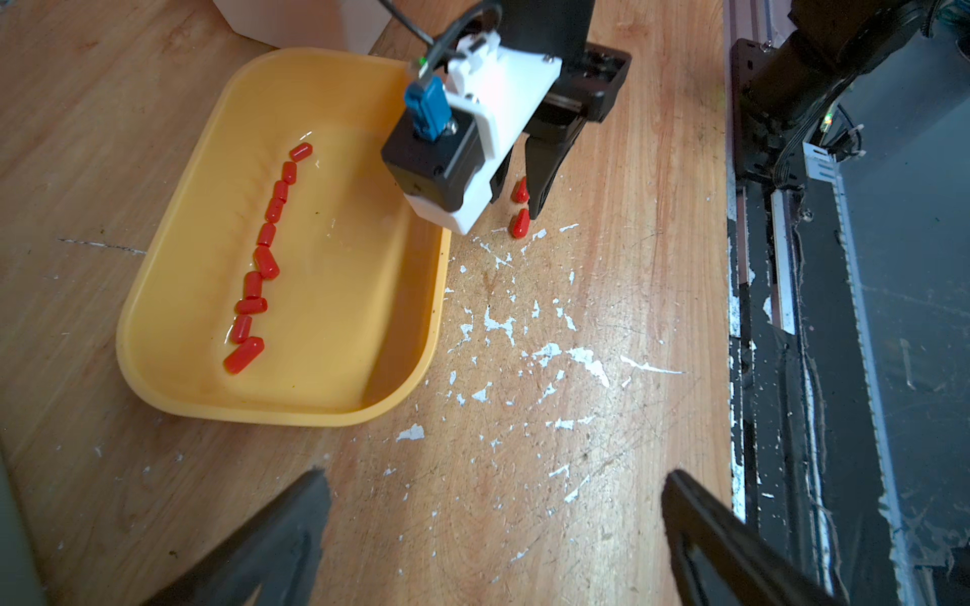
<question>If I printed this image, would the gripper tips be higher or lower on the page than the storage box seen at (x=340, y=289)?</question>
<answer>lower</answer>
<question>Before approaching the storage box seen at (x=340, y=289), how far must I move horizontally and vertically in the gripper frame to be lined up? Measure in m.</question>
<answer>left by 0.112, down by 0.025</answer>
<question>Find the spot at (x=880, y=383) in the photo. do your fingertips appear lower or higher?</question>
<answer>lower</answer>
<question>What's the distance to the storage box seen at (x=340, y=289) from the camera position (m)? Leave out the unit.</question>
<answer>0.257</answer>
